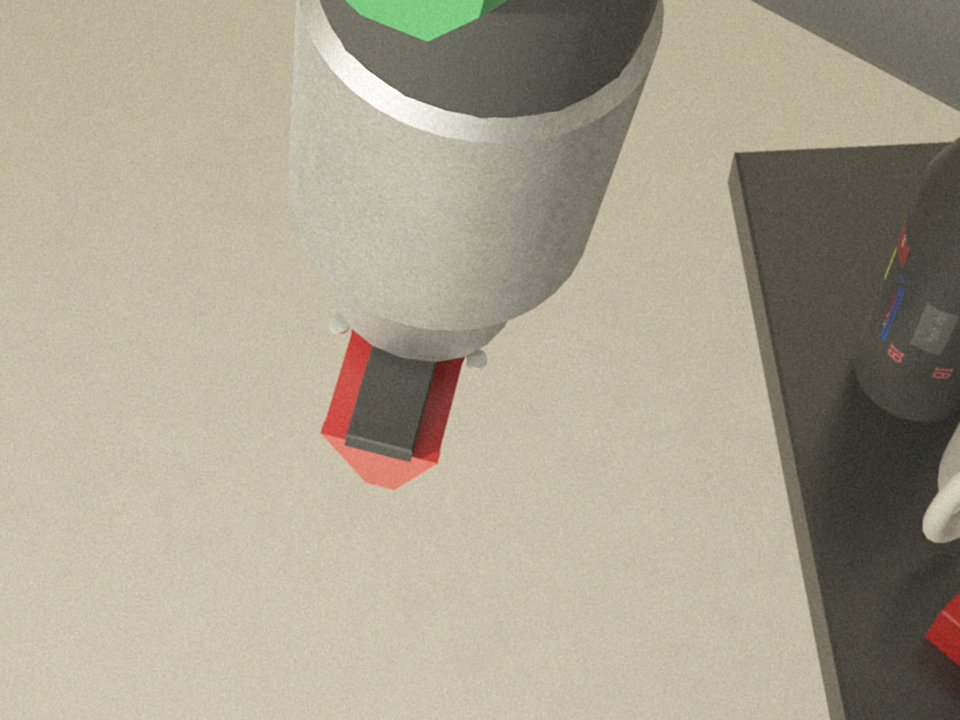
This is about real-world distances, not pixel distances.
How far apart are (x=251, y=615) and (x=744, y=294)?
2.255 ft

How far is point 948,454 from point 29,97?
1.58m

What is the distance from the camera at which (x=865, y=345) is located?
770 millimetres

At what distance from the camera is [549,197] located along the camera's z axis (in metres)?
0.29

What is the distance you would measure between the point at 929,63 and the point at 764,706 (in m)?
1.54

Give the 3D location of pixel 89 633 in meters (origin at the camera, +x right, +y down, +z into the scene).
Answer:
(-0.406, 0.284, 1.672)

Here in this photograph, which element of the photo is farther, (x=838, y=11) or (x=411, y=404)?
(x=411, y=404)

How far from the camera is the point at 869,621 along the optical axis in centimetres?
72.0

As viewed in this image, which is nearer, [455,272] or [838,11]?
[838,11]

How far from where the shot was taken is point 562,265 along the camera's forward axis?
0.33 m

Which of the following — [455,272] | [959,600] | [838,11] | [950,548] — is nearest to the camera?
[838,11]

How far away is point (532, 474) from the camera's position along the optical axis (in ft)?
5.83

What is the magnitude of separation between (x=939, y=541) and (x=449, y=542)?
3.481 feet

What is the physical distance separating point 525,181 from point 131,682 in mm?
1455

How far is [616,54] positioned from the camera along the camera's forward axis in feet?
0.88

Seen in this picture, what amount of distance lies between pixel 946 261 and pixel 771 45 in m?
1.50

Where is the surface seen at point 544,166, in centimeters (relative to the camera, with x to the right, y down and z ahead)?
(1.1, -3.4, 28.0)

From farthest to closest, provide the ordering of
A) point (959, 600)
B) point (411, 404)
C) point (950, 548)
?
point (950, 548) → point (959, 600) → point (411, 404)

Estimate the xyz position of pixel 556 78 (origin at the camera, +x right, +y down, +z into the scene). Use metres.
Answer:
(0.012, -0.046, 0.262)

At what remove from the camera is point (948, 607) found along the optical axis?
0.69 m

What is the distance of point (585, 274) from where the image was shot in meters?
1.92

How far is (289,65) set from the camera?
6.861 ft
